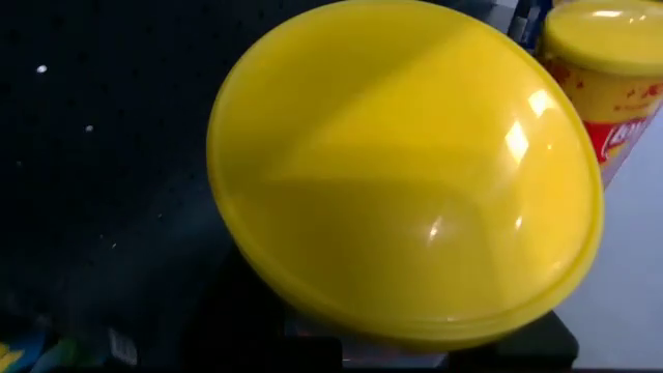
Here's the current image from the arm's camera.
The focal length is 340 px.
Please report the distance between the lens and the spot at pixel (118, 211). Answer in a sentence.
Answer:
Along the camera's viewing axis, the spot at pixel (118, 211) is 329 millimetres out.
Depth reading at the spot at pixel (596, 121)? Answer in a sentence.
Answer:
From the viewpoint of this photo, the spot at pixel (596, 121) is 187 millimetres away.
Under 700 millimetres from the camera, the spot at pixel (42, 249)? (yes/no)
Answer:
Yes
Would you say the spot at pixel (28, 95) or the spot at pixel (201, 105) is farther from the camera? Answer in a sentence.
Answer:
Seen from the camera, of the spot at pixel (28, 95) and the spot at pixel (201, 105) the further one is the spot at pixel (201, 105).
